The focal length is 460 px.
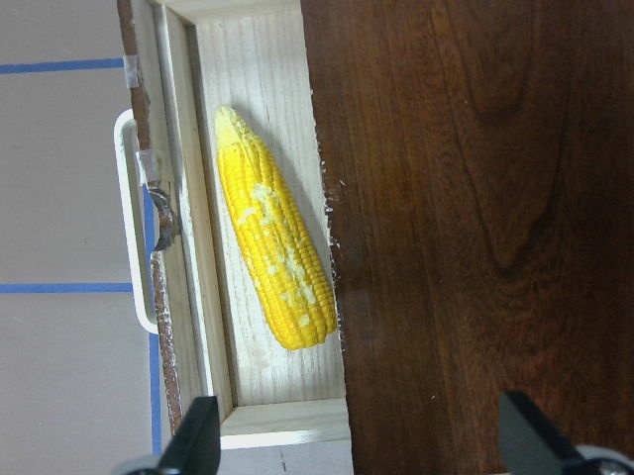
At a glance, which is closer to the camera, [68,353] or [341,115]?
[341,115]

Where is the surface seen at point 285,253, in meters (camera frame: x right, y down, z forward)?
(-0.025, 0.012, 0.323)

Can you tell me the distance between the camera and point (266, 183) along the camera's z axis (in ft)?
1.071

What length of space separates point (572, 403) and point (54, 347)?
1.636ft

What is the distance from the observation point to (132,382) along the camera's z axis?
19.61 inches

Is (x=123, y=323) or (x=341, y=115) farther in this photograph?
(x=123, y=323)

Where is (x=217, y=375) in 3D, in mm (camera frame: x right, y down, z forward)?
(-78, 104, 344)

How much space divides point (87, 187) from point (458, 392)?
0.431m

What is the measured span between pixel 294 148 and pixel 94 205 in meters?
0.273

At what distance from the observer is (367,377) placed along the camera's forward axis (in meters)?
0.270

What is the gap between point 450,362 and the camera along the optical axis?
10.55 inches

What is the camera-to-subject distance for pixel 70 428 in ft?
1.649

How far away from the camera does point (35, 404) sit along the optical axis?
504 mm

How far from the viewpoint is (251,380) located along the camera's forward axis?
364 mm

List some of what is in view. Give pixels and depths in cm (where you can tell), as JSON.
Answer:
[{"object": "white bar handle", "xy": [130, 228]}, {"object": "yellow corn", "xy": [271, 242], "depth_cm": 32.1}]

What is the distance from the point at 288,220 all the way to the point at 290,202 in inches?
0.61

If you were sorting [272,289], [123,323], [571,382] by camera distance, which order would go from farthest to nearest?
[123,323] → [272,289] → [571,382]

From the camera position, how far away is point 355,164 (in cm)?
26.9
